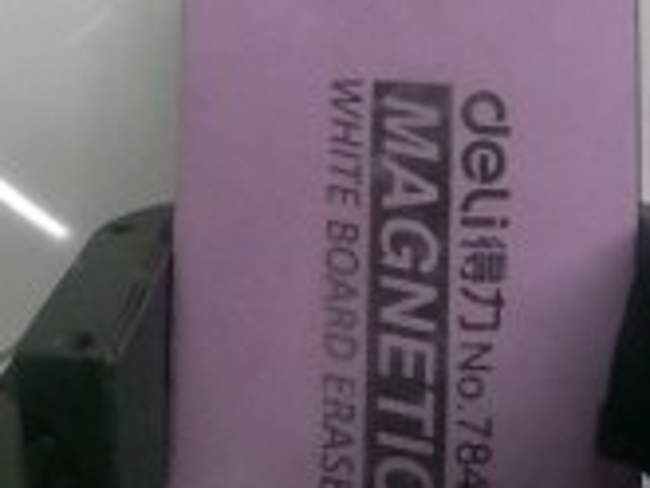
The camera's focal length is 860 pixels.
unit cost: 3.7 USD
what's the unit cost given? 3.7 USD
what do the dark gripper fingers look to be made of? probably plastic
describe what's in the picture A purple block with dark printed text sits upright between two dark gripper fingers, in front of a shiny pale surface.
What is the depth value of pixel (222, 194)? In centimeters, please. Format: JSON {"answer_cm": 8.4}
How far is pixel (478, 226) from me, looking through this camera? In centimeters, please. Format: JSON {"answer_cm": 8.5}
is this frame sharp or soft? soft, a bit blurry
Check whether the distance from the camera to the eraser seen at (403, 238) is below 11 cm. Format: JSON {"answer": true}
